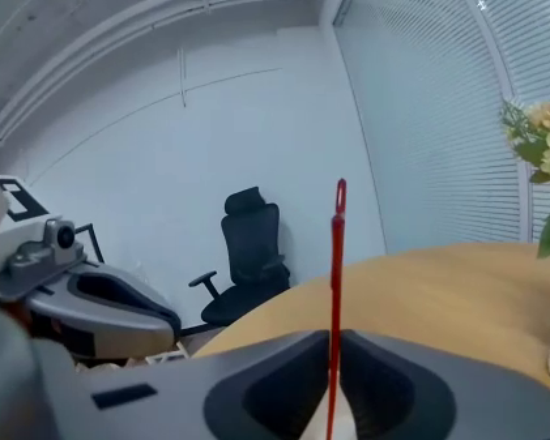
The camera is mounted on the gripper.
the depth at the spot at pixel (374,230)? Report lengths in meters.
Roughly 1.540m
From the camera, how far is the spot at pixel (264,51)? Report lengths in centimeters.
Roughly 152.1cm
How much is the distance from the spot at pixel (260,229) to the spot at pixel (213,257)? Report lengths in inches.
Roughly 21.6in
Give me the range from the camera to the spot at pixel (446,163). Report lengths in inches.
Roughly 25.7in
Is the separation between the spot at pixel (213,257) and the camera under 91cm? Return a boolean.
False
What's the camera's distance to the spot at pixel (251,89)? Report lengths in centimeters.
Roughly 156.7cm
